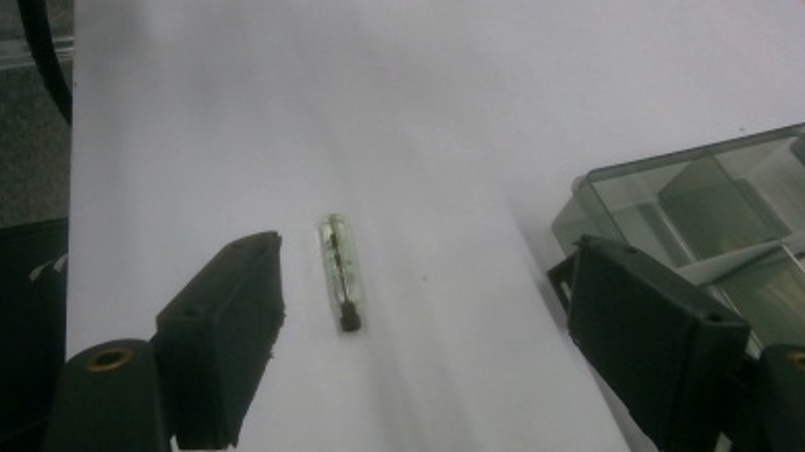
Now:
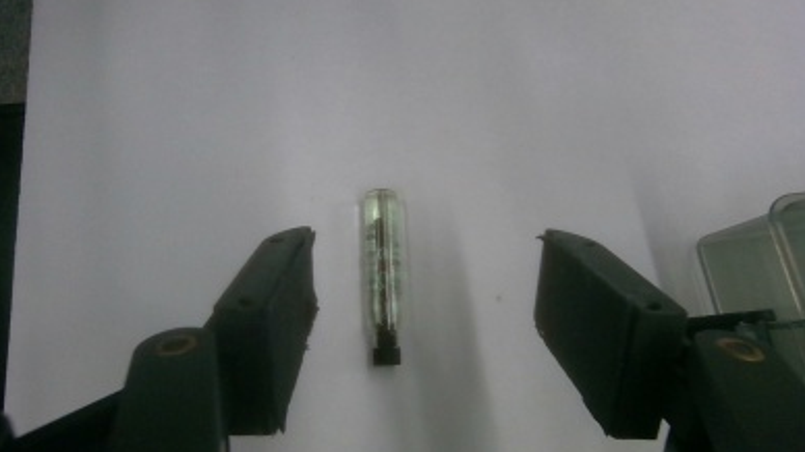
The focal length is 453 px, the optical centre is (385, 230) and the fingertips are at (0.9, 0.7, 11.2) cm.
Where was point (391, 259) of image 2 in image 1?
[345, 260]
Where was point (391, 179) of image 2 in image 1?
[337, 210]
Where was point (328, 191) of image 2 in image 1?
[294, 224]
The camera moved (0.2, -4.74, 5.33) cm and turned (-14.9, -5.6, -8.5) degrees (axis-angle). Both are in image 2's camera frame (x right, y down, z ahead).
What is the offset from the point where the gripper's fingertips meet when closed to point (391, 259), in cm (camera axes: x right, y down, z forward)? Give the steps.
Match in image 1: (345, 260)
Lens distortion: small
With the camera's turn undone = (345, 260) rotated by (14.9, 5.6, 8.5) degrees = (394, 138)
Parallax in y = 138 - 259 = -121 px
Pixels from centre = 138 - 230 = -92 px
Depth = (focal length * move down - pixels from centre * move ahead) / parallax = (453 * (-4.74) - (-92) * 5.33) / (-121) = (-2147.22 - (-490.36)) / (-121) = -1656.86 / (-121) = 13.7 cm
Right of the camera = (x - centre x) * depth / focal length = (391 - 385) * 13.7 / 453 = 0.2 cm
Down from the camera = (y - centre y) * depth / focal length = (259 - 230) * 13.7 / 453 = 0.9 cm
From the fingertips = (right, down, depth) - fingertips = (0.2, 0.9, 13.7) - (0.9, 0.7, 11.2) = (-0.7, 0.2, 2.5) cm
Would closing now pinch that exact spot? no
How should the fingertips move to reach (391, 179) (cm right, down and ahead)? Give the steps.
Match in image 1: (337, 210)
Lens distortion: small
With the camera's turn undone = (337, 210) rotated by (14.9, 5.6, 8.5) degrees = (393, 85)
Parallax in y = 85 - 179 = -94 px
Pixels from centre = 85 - 230 = -145 px
Depth = (focal length * move down - pixels from centre * move ahead) / parallax = (453 * (-4.74) - (-145) * 5.33) / (-94) = (-2147.22 - (-772.85)) / (-94) = -1374.37 / (-94) = 14.6 cm
Right of the camera = (x - centre x) * depth / focal length = (391 - 385) * 14.6 / 453 = 0.2 cm
Down from the camera = (y - centre y) * depth / focal length = (179 - 230) * 14.6 / 453 = -1.6 cm
From the fingertips = (right, down, depth) - fingertips = (0.2, -1.6, 14.6) - (0.9, 0.7, 11.2) = (-0.7, -2.3, 3.4) cm
Would closing now pinch that exact spot? no
